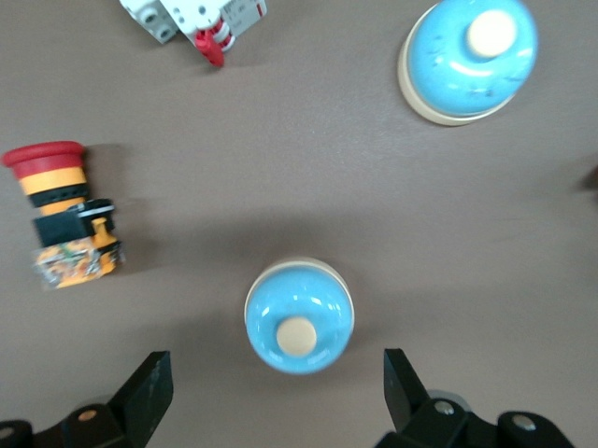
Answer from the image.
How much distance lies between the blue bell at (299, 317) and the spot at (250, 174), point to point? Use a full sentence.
The 3D distance between the blue bell at (299, 317) and the spot at (250, 174) comes to 8.7 centimeters.
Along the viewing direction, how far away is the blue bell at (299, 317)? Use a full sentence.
The range from the camera to the blue bell at (299, 317) is 18.2 centimeters.
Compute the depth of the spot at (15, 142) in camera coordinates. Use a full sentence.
The spot at (15, 142) has a depth from the camera of 21.6 centimeters.
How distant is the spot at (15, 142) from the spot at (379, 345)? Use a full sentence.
The vector from the spot at (379, 345) to the spot at (15, 142) has a length of 25.3 centimeters.
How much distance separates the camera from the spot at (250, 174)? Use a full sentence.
From the lens, the spot at (250, 174) is about 21.2 centimeters away.
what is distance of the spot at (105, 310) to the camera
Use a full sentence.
The depth of the spot at (105, 310) is 22.5 centimeters.
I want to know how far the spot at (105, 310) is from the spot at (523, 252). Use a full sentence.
From the spot at (105, 310) to the spot at (523, 252) it is 25.6 centimeters.
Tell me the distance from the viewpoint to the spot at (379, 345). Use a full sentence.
The z-distance from the camera to the spot at (379, 345) is 22.0 centimeters.
